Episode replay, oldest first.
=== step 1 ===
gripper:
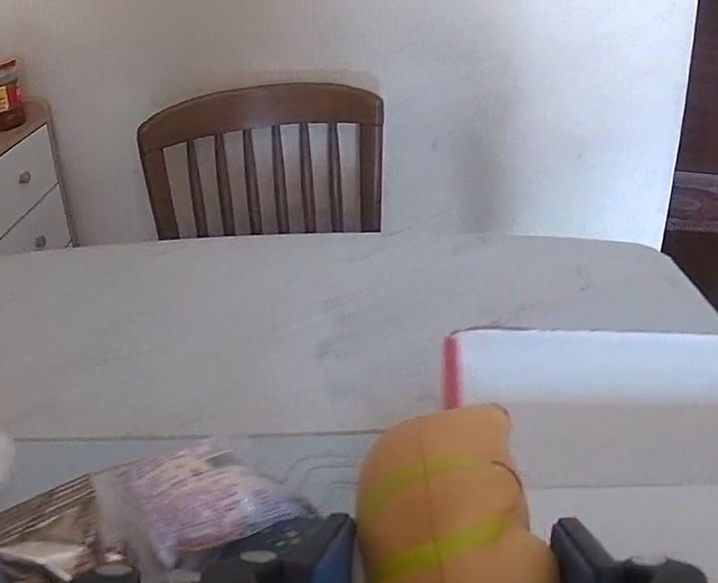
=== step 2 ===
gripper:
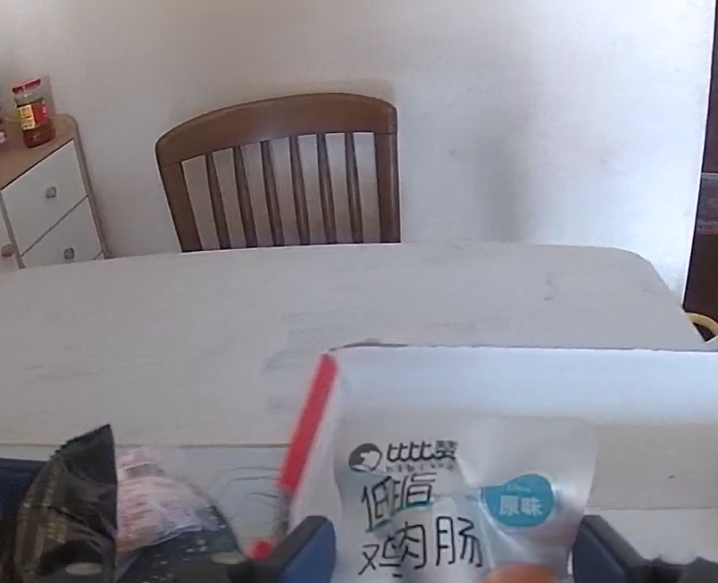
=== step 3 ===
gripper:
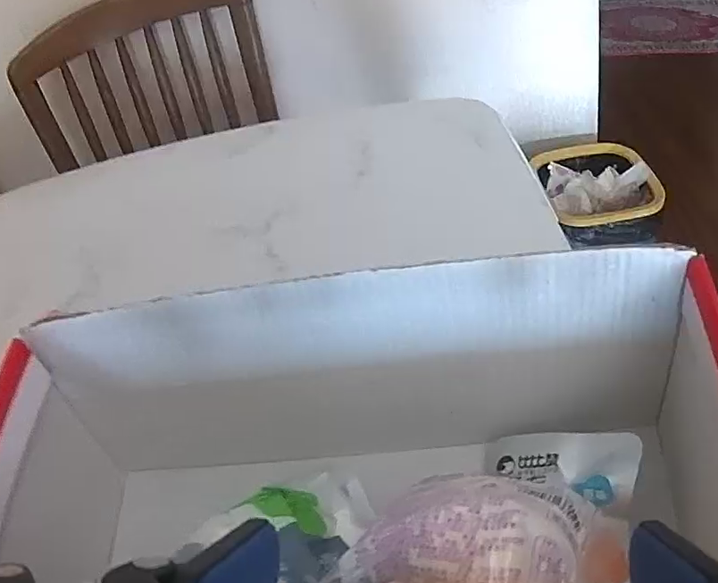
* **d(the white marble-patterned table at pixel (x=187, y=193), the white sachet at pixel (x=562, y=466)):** 15 inches
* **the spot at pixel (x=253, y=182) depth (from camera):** 20 inches
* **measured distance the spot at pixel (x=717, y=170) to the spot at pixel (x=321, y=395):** 68 inches
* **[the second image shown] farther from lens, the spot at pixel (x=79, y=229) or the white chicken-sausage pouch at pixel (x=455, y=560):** the spot at pixel (x=79, y=229)
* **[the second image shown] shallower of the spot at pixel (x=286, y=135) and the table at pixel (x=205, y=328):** the table at pixel (x=205, y=328)
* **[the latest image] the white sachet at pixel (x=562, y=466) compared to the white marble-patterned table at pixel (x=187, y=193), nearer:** the white sachet
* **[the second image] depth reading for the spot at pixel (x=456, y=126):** 49 inches
